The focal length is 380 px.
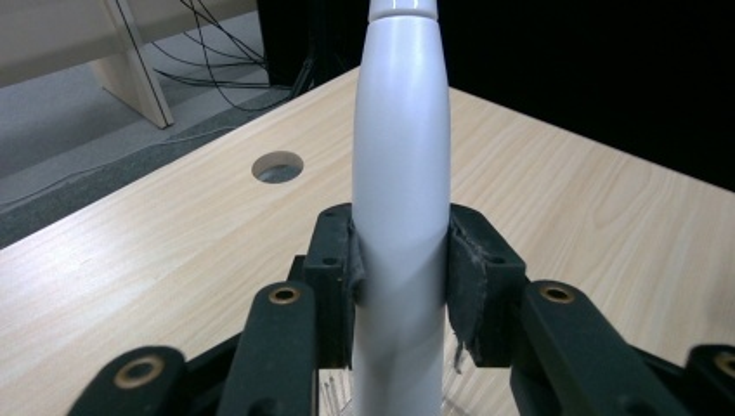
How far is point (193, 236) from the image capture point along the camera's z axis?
0.992 ft

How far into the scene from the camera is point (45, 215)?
1.18 metres

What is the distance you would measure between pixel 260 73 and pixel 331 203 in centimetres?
169.2

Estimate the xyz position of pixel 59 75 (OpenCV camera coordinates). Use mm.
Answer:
(-1501, -649, 1819)

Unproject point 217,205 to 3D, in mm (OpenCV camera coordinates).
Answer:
(-131, -3, 329)

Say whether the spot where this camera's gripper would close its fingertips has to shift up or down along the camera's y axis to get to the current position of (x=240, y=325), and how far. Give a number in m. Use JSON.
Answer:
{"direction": "down", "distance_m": 0.070}

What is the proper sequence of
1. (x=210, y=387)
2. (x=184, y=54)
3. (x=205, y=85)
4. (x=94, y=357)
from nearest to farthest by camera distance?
(x=210, y=387), (x=94, y=357), (x=205, y=85), (x=184, y=54)

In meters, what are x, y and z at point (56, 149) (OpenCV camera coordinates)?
(-1.179, -0.222, 1.413)

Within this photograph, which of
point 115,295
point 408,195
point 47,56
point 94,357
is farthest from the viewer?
point 47,56

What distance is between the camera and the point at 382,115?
0.08 metres

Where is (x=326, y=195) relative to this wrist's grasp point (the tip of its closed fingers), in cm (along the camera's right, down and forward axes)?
(-4.7, -2.0, 23.0)

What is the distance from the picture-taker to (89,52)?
1.24 meters

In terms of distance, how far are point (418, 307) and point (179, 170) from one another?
1.105 ft

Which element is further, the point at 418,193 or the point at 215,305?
the point at 215,305

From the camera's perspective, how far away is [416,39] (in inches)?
3.24

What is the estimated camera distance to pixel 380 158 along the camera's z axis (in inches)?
3.33

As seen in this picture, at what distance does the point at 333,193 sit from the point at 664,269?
27.9cm

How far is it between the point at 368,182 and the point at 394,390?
0.05 meters

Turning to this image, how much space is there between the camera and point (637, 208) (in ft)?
1.13

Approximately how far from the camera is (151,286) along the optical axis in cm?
26.8

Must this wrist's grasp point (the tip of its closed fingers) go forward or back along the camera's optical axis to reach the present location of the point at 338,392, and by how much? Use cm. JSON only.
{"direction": "forward", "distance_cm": 8.7}

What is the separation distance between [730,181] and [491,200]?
66.4 cm

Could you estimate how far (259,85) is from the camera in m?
1.74

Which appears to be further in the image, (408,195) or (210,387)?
(408,195)

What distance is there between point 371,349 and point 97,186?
1.52 m

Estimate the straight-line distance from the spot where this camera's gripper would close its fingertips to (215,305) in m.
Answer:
0.20

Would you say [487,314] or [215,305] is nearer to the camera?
[487,314]
